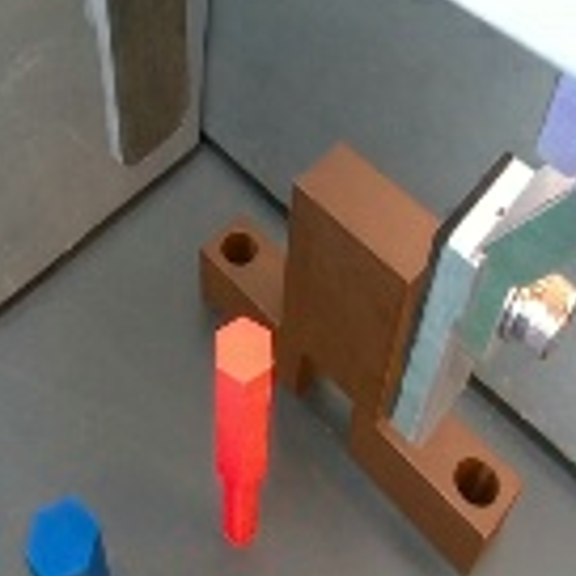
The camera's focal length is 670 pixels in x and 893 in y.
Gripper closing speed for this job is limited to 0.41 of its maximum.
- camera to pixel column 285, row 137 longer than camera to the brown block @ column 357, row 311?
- Yes.
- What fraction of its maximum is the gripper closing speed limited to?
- The gripper closing speed is limited to 0.41 of its maximum.
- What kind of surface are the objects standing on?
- They are standing on a smooth, plain grey surface.
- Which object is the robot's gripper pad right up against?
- The gripper pad is up against the upright part of the brown block.
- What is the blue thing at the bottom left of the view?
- A blue peg with a hexagonal top
